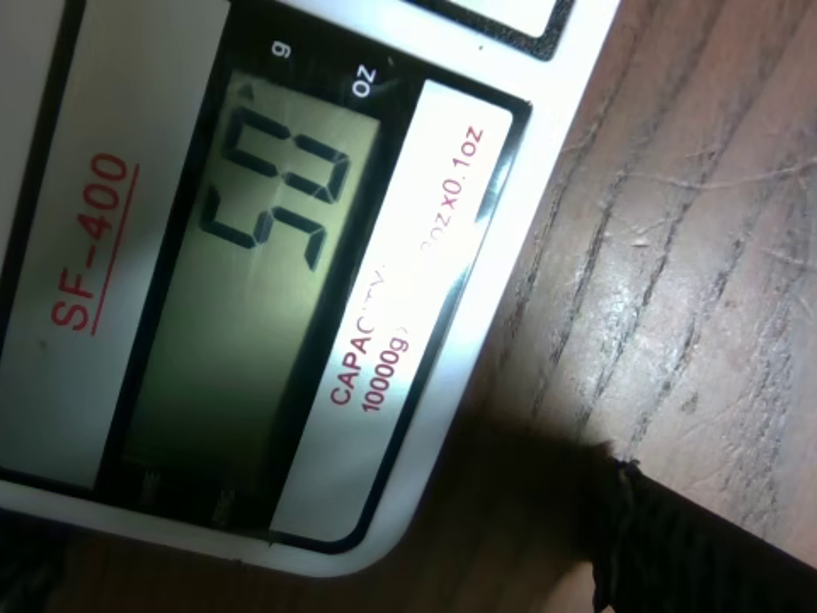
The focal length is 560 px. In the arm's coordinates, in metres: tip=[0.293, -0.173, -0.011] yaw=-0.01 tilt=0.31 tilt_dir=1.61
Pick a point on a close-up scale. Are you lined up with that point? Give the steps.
Close-up scale: at (41, 222)
Where the gripper would land: (327, 503)
Offset right in the picture: about -0.035 m
Offset up in the picture: about 0.048 m
Picture right, in the arm's axes = (cos(yaw), sin(yaw)) = (cos(-0.01), sin(-0.01)) = (1.000, -0.010)
Picture up, in the arm's axes = (-sin(yaw), cos(yaw)) = (0.010, 1.000)
Move = offset right * picture right + offset up * picture up = -0.035 * (1.000, -0.010) + 0.048 * (0.010, 1.000) = (-0.035, 0.048) m
Target = tip + move = (0.293, -0.173) + (-0.035, 0.048) = (0.258, -0.125) m
Distance to move = sqrt((-0.035)^2 + 0.048^2) = 0.059 m
Lined up (within 0.02 m)? 0.059 >= 0.02, so no
